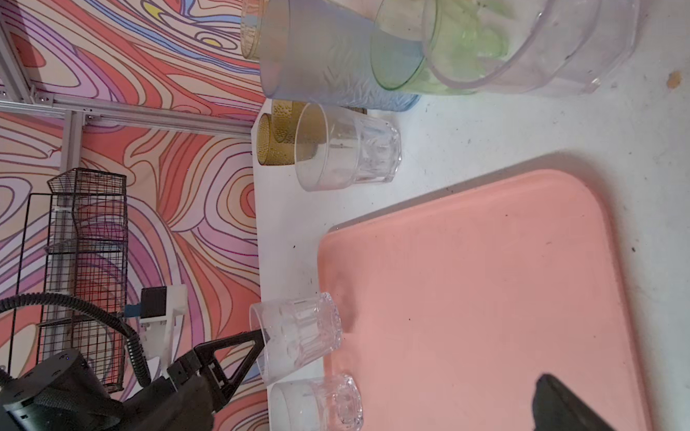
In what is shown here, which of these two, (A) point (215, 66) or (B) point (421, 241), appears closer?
(B) point (421, 241)

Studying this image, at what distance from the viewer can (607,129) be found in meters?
0.187

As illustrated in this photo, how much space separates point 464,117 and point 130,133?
833 millimetres

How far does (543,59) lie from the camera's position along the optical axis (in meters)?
0.148

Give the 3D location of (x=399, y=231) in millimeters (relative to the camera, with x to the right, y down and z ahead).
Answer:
(56, 14, 356)

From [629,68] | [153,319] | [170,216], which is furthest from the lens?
[170,216]

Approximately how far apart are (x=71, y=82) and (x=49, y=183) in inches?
8.06

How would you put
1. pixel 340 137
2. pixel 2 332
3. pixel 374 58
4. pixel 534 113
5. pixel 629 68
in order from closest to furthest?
pixel 629 68
pixel 534 113
pixel 374 58
pixel 340 137
pixel 2 332

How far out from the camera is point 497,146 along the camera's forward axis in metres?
0.254

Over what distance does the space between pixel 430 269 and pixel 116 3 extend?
0.654m

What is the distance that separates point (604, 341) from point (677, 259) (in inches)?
2.20

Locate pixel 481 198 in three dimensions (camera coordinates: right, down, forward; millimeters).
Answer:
(105, -12, 262)

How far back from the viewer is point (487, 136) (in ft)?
0.855

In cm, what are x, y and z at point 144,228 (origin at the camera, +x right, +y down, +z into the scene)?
(-44.6, 2.5, 81.2)

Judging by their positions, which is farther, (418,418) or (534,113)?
(418,418)

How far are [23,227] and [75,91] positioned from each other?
0.929 feet

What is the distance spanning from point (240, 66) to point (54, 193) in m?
0.432

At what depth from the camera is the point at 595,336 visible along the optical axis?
194 millimetres

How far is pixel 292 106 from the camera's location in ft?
1.409

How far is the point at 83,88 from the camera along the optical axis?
769 mm

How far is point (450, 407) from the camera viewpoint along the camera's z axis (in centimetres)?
29.5

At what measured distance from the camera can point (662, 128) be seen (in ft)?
0.542

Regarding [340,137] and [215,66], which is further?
[215,66]
